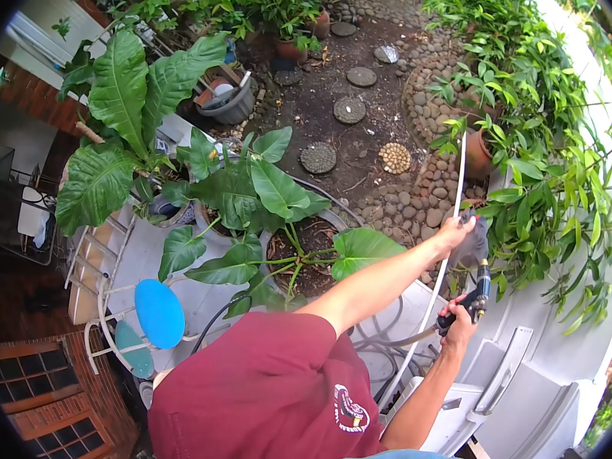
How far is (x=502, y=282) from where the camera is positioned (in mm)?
581

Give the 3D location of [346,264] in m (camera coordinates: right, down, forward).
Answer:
(0.118, 0.103, 0.672)

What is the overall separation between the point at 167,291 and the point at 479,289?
1.141 m

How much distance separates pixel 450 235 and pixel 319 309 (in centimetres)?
29.6

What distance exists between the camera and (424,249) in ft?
1.333

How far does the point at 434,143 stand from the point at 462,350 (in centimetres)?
108.6

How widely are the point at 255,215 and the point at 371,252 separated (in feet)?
1.778

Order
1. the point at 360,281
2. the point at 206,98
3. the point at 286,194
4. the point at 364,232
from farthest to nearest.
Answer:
1. the point at 206,98
2. the point at 286,194
3. the point at 364,232
4. the point at 360,281

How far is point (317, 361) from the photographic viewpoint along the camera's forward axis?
0.785 ft

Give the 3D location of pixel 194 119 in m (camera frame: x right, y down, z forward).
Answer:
(-0.912, -0.884, 1.606)

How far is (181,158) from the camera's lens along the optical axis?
105.0 cm

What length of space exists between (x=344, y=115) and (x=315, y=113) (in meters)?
0.241

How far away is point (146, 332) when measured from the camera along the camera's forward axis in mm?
984

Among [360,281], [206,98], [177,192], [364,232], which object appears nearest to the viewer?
[360,281]

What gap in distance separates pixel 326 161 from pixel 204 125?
1.032 metres

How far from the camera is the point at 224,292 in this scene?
138.1 cm

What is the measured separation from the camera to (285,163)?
1766 mm

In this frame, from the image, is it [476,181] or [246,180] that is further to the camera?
[476,181]

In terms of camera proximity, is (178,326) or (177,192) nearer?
(178,326)

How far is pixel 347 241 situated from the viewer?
665mm

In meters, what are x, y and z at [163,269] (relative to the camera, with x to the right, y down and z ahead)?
(-0.582, 0.167, 0.830)

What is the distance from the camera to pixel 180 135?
150.2 centimetres

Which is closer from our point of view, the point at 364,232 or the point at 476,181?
the point at 364,232
